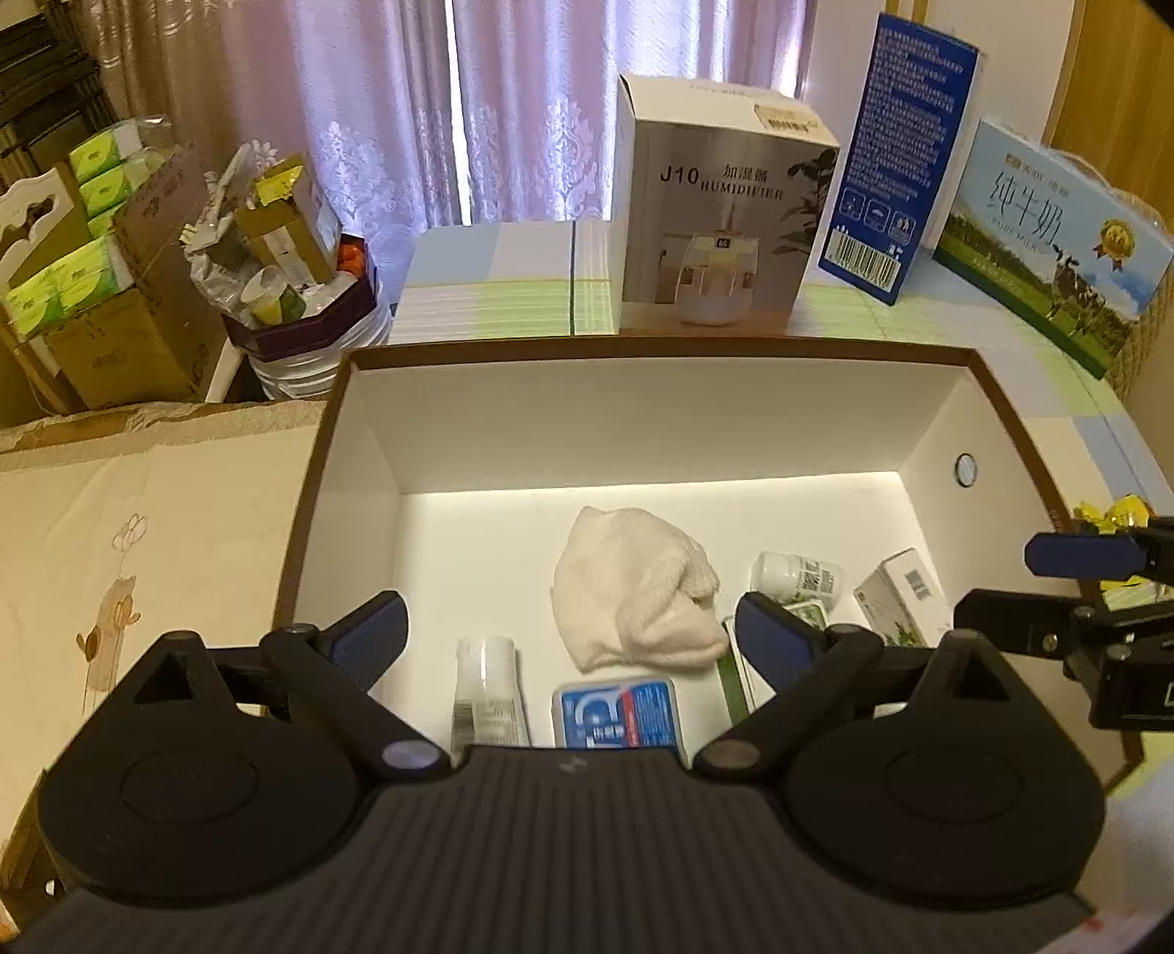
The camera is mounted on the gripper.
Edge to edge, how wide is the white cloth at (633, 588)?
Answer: 8.4 centimetres
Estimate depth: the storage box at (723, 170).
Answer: 29.2 centimetres
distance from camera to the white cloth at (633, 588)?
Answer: 24.0 centimetres
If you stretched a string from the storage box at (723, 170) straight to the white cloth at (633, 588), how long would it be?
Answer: 24.9 centimetres
